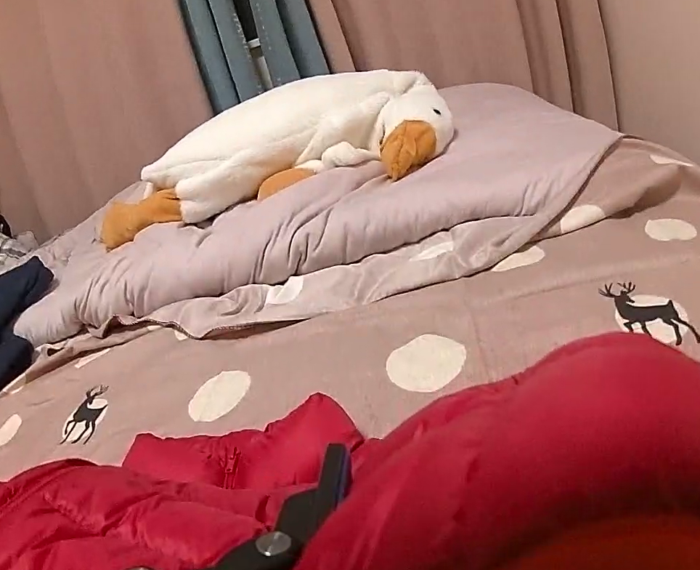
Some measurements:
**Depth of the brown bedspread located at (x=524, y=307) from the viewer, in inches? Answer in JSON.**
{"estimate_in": 15.1}

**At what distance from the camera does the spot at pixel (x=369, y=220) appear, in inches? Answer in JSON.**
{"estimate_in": 21.9}

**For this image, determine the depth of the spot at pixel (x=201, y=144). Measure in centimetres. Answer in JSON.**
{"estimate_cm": 74.7}

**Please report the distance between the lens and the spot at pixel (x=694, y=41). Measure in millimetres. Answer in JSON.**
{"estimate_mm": 723}

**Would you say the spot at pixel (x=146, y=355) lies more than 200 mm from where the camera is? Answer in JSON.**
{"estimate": true}

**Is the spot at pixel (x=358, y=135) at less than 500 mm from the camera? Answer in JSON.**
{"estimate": false}

